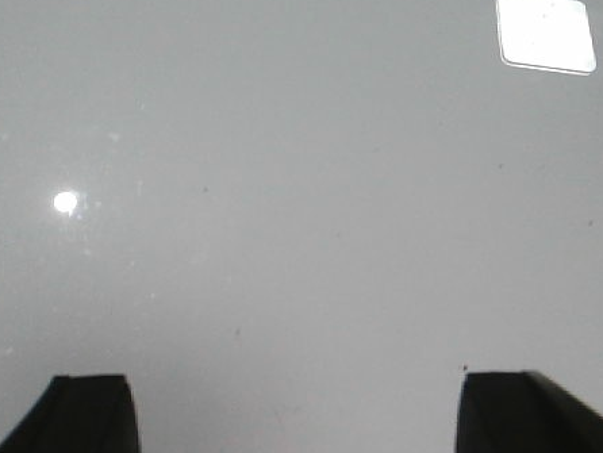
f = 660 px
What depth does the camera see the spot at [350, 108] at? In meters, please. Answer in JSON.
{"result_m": 0.529}

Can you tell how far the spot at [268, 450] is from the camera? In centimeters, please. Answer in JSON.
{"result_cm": 39.3}

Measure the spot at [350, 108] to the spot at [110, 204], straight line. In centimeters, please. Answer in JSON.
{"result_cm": 20.1}

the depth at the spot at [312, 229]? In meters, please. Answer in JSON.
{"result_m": 0.471}

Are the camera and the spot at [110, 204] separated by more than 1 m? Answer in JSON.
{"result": false}

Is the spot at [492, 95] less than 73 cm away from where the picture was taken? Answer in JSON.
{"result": true}

